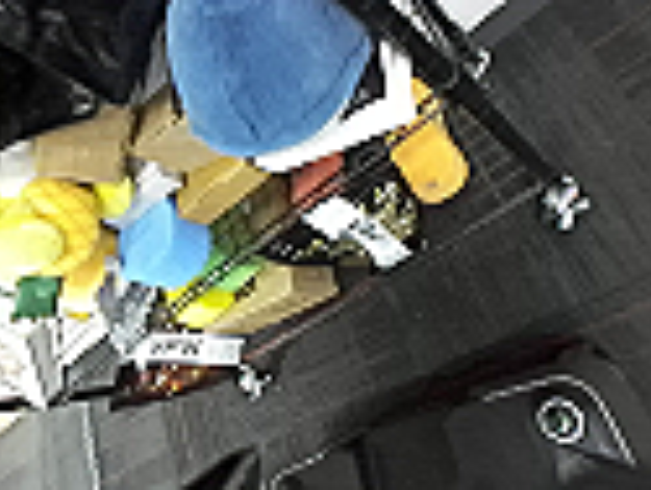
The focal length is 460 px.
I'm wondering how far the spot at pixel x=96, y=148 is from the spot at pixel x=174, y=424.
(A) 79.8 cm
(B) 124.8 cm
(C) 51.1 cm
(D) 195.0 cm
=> (B)
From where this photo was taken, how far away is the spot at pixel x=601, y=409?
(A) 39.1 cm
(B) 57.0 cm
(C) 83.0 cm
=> (B)
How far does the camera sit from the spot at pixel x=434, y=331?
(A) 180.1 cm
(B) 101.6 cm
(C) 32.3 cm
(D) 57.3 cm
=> (B)
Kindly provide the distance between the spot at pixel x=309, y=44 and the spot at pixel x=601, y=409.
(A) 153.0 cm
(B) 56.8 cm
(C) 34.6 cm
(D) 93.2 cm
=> (B)
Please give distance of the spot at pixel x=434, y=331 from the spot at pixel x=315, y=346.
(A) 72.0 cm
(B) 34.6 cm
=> (B)
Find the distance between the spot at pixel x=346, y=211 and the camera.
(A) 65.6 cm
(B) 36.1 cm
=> (A)
